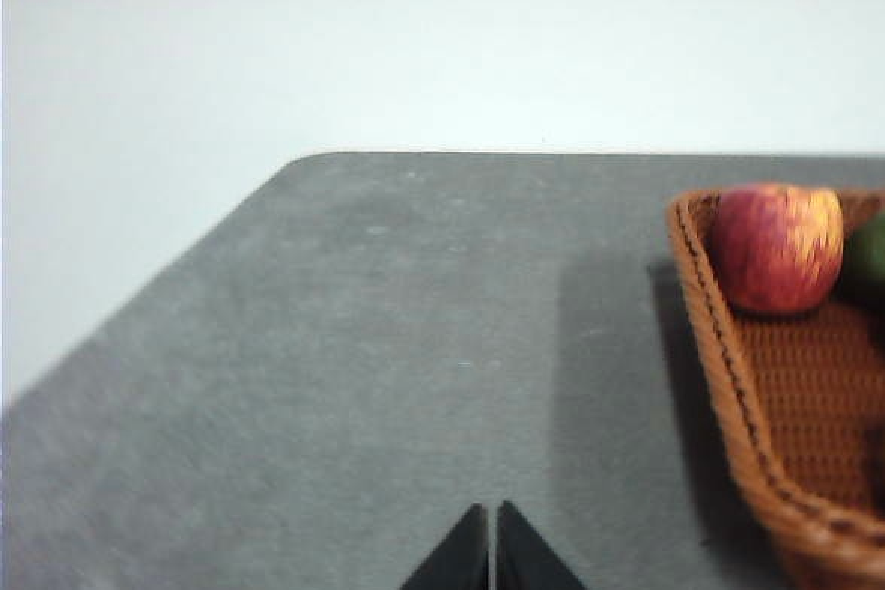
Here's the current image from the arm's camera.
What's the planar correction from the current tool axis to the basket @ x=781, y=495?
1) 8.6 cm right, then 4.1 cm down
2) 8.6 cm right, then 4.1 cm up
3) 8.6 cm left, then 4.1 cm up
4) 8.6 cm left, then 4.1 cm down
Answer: 1)
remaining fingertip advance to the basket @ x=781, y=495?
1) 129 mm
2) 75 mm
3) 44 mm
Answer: 2)
